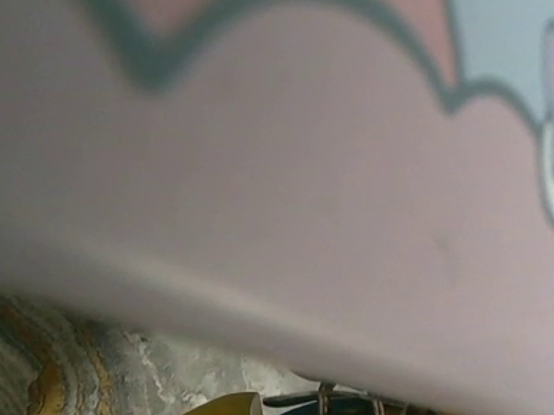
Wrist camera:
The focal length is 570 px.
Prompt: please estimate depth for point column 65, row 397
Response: Approx. 9.9 cm

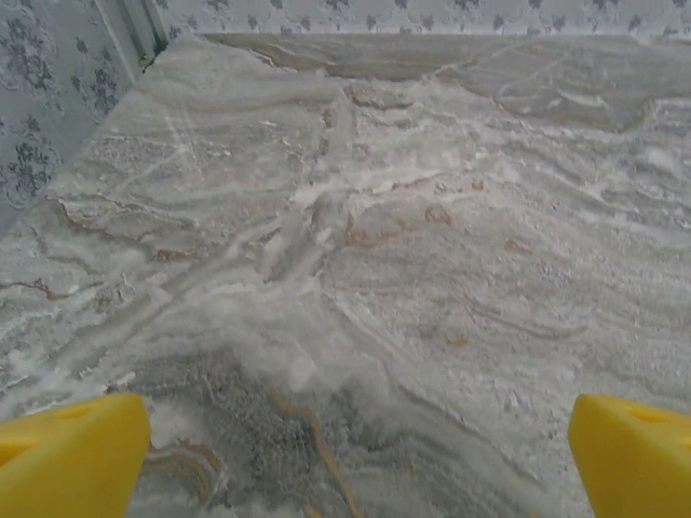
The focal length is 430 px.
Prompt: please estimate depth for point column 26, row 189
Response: Approx. 32.2 cm

